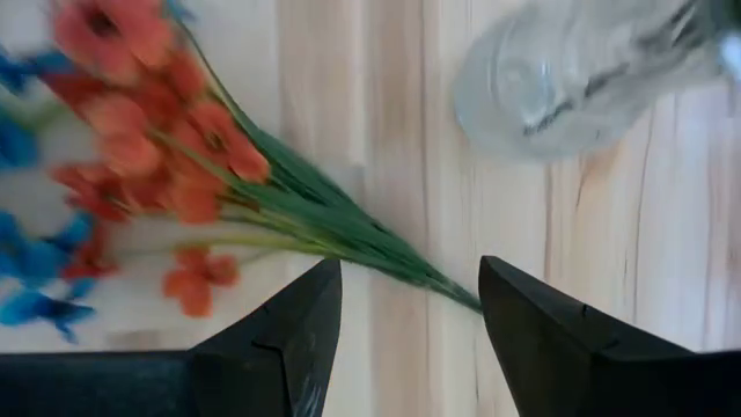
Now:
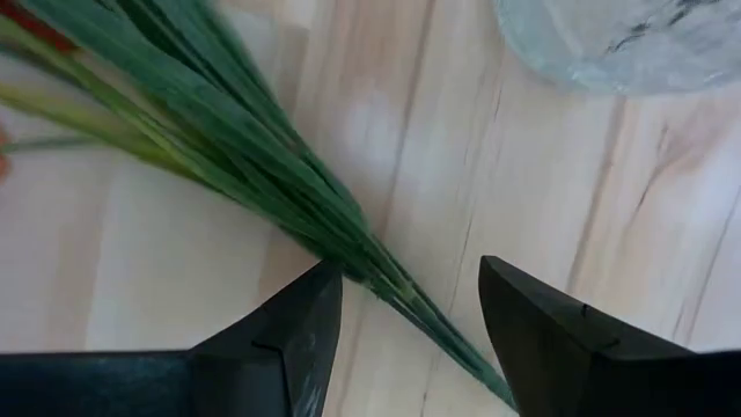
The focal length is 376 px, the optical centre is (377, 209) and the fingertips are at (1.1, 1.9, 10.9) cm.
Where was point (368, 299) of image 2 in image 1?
[429, 294]
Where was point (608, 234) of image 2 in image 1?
[563, 223]
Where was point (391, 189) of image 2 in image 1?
[427, 228]
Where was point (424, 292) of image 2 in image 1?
[458, 284]
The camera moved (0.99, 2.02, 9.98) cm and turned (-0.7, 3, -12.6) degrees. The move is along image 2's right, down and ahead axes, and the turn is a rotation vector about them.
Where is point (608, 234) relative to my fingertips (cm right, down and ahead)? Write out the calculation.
Match in image 1: (563, 223)
Lens distortion: small
Without the rotation = (563, 223) rotated by (0.7, -3, 12.6) degrees = (532, 255)
Shift in x = 532 - 608 = -76 px
Pixels from centre = 532 - 377 = 155 px
Depth = (focal length * move right - pixels from centre * move ahead) / shift = (376 * 0.99 - 155 * 9.98) / (-76) = (372.24 - 1546.9) / (-76) = -1174.66 / (-76) = 15.5 cm
Right of the camera = (x - centre x) * depth / focal length = (608 - 377) * 15.5 / 376 = 9.5 cm
Down from the camera = (y - centre y) * depth / focal length = (234 - 209) * 15.5 / 376 = 1.0 cm
Offset = (right, down, depth) - fingertips = (9.5, 1.0, 15.5) - (1.1, 1.9, 10.9) = (8.4, -0.9, 4.6) cm
Between the fingers? no
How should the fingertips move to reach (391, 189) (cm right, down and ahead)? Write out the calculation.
Match in image 1: (427, 228)
Lens distortion: small
Without the rotation = (427, 228) rotated by (0.7, -3, 12.6) degrees = (402, 232)
Shift in y = 232 - 189 = 43 px
Pixels from centre = 232 - 209 = 23 px
Depth = (focal length * move down - pixels from centre * move ahead) / shift = (376 * 2.02 - 23 * 9.98) / 43 = (759.52 - 229.54) / 43 = 529.98 / 43 = 12.3 cm
Right of the camera = (x - centre x) * depth / focal length = (391 - 377) * 12.3 / 376 = 0.5 cm
Down from the camera = (y - centre y) * depth / focal length = (189 - 209) * 12.3 / 376 = -0.7 cm
Offset = (right, down, depth) - fingertips = (0.5, -0.7, 12.3) - (1.1, 1.9, 10.9) = (-0.6, -2.6, 1.4) cm
Between the fingers? no
